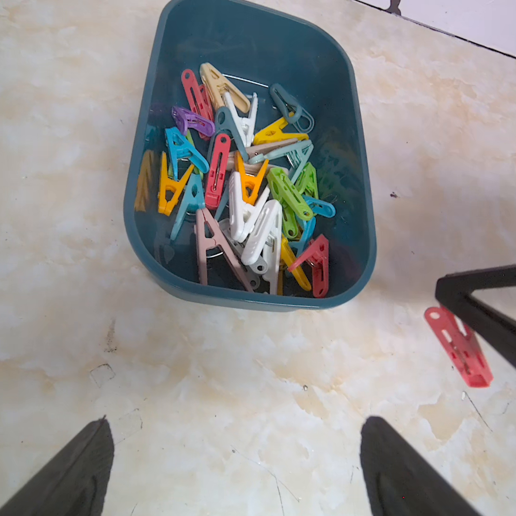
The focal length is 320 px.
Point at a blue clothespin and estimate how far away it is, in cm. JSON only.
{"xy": [183, 149], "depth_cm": 24.7}
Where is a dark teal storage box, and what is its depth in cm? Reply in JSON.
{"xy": [267, 47], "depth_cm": 29.4}
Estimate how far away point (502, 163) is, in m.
0.39
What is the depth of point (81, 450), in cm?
8.0
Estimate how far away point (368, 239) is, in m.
0.21
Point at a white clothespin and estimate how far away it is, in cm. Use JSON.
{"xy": [242, 212], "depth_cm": 23.1}
